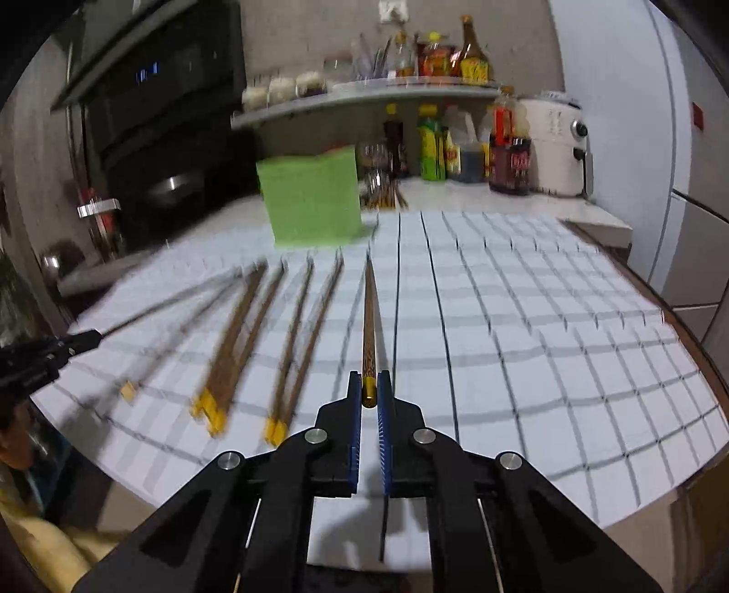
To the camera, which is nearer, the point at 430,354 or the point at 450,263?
the point at 430,354

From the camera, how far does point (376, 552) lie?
3.83 inches

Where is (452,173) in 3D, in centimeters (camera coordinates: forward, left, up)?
(72.6, -24.7, 40.6)

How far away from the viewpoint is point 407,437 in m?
0.073

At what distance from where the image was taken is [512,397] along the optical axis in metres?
0.159

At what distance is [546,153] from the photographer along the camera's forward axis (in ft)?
1.782

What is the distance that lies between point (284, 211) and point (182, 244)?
0.364 m

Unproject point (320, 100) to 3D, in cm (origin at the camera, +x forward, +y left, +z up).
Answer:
(59.5, 12.9, 57.3)

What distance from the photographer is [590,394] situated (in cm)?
14.5

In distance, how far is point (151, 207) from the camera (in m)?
0.650

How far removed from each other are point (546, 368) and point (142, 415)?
0.324m

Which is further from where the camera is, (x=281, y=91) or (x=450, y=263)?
(x=281, y=91)

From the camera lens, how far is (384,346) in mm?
215

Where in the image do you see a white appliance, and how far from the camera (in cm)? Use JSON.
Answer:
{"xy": [555, 146], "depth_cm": 51.7}

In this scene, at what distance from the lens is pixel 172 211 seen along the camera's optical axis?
69.1 centimetres

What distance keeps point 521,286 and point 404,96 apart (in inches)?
27.56

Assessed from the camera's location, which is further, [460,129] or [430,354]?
[460,129]

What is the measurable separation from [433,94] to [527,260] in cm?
60.3
